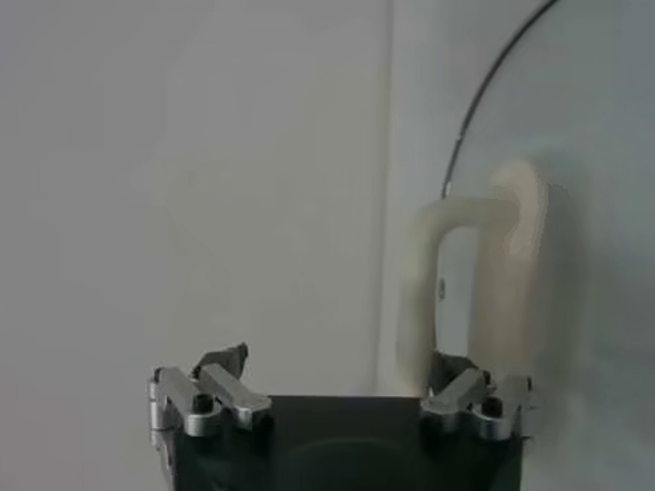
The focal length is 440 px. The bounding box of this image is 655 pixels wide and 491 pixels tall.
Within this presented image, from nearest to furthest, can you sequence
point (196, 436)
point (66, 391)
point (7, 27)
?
point (196, 436) → point (7, 27) → point (66, 391)

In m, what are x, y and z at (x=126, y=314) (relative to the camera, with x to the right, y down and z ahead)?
(-0.236, 0.080, 0.506)

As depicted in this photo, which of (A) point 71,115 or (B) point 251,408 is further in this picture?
(A) point 71,115

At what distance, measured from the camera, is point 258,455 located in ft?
0.43

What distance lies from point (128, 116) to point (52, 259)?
7.22 inches

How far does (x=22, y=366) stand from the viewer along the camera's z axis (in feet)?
1.65

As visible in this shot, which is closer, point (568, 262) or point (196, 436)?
point (196, 436)

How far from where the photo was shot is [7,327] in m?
0.49

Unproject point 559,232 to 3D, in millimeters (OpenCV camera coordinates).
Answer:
(102, -6, 194)

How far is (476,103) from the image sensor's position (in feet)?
0.88

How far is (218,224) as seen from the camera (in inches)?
19.69

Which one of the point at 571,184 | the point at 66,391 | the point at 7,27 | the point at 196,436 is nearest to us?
the point at 196,436

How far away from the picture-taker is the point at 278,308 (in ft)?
1.71

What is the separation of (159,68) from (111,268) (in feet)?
0.75

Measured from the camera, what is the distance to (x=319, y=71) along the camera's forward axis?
19.07 inches

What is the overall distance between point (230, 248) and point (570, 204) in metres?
0.39

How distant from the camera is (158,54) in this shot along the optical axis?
18.41 inches

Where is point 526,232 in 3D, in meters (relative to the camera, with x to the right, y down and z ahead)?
(0.078, -0.005, 0.174)

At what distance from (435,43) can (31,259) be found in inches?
18.72

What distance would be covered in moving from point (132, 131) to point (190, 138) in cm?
6.3

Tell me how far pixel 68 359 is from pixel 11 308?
86mm

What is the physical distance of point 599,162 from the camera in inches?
6.78

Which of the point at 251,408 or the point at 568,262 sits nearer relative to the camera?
the point at 251,408
